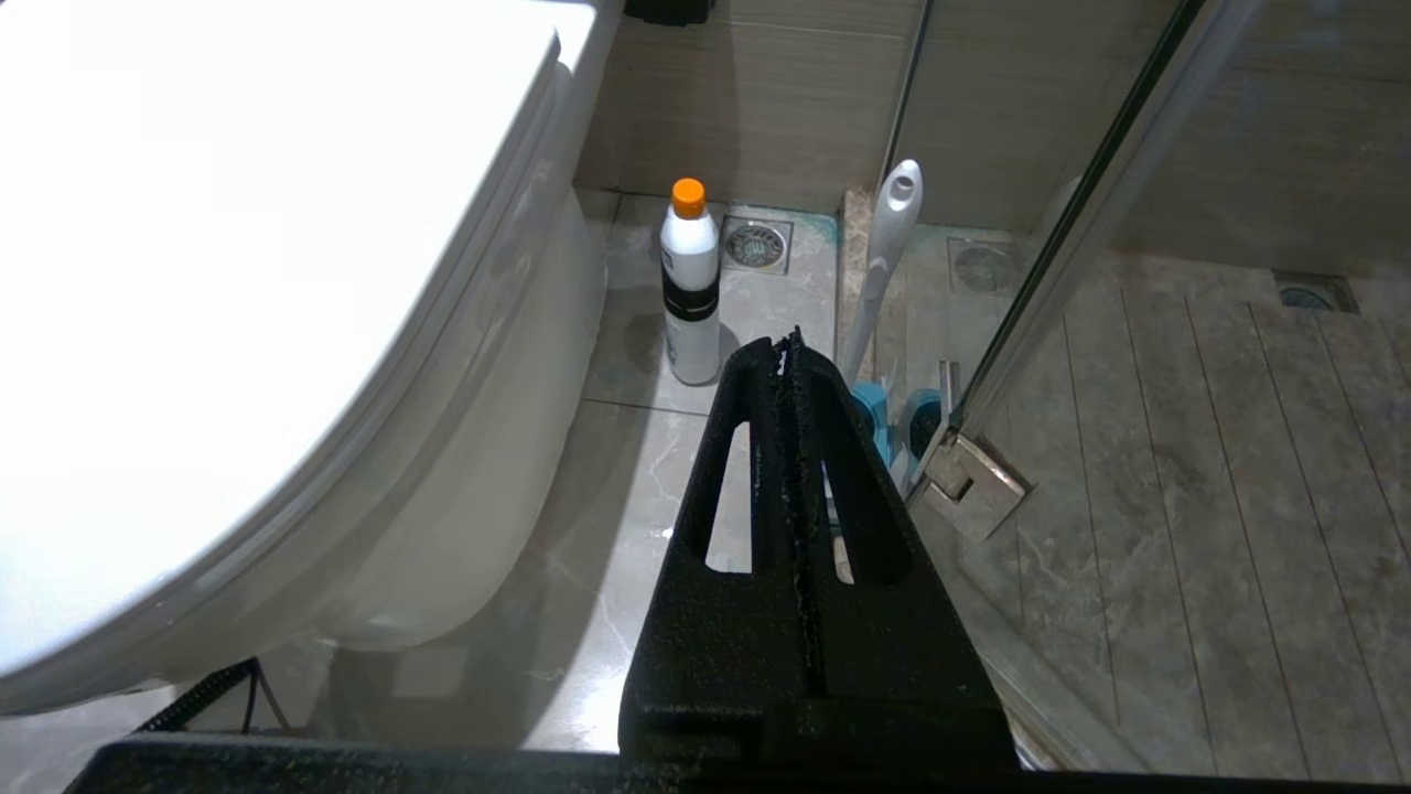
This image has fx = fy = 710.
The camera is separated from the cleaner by 745 millimetres.
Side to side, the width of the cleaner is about 59 millimetres.
